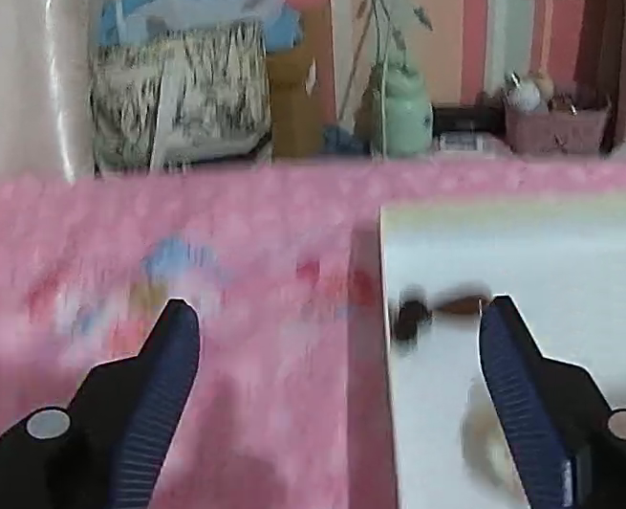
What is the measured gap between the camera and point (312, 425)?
28.9 centimetres

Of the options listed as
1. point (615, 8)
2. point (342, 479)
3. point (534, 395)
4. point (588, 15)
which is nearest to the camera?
point (534, 395)

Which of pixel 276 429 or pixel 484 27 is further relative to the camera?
pixel 484 27

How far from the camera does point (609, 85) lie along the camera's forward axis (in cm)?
96.2

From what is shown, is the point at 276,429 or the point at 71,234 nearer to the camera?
the point at 276,429

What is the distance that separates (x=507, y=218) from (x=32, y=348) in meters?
0.306

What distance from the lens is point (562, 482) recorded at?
2.96 inches

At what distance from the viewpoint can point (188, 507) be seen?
0.252 meters

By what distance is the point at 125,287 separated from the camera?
0.352 metres

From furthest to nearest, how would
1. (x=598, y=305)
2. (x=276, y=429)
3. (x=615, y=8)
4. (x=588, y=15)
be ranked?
(x=588, y=15), (x=615, y=8), (x=598, y=305), (x=276, y=429)

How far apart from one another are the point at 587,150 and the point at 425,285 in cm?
79.8

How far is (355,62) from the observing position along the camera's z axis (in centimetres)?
105.5

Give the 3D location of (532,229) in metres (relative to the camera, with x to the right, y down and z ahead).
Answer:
(0.145, -0.014, 0.372)

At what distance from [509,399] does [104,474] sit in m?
0.068

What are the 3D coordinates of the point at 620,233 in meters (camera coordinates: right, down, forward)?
(0.213, -0.009, 0.371)

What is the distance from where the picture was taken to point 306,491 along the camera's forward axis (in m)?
0.261

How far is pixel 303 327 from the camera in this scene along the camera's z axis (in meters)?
0.339

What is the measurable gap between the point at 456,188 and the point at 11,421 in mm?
337

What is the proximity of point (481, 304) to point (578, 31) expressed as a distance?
0.882m

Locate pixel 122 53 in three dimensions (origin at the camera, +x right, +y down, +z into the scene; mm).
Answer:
(-223, -227, 630)

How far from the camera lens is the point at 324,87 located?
1061 millimetres

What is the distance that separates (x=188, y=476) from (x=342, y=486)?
72 millimetres
